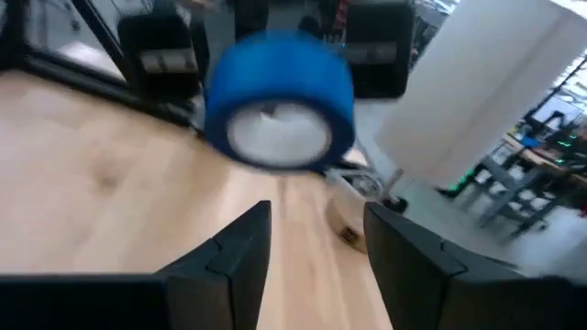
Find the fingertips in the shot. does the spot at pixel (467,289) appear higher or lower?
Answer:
lower
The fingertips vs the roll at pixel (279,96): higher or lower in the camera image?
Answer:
lower
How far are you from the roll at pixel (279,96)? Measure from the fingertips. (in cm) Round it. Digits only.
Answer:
5
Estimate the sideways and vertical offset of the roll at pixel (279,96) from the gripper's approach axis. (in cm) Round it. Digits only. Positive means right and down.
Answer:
(-1, -4)
